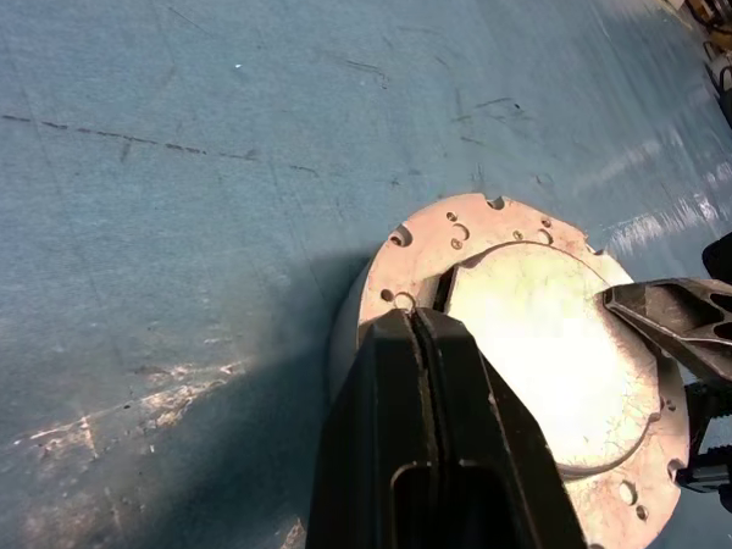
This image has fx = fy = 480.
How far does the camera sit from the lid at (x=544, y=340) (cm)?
Around 11.8 centimetres

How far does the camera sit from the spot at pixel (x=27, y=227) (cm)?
Around 9.5 centimetres

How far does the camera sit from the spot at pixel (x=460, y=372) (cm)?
Around 7.3 centimetres

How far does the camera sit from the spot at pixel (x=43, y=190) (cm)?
Around 9.9 centimetres

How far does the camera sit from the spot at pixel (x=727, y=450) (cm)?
Around 13.5 centimetres

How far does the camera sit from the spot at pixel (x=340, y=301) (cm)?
Around 13.8 centimetres

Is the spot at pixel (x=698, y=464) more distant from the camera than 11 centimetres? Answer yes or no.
Yes

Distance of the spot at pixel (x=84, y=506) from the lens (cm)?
Around 8.4 centimetres

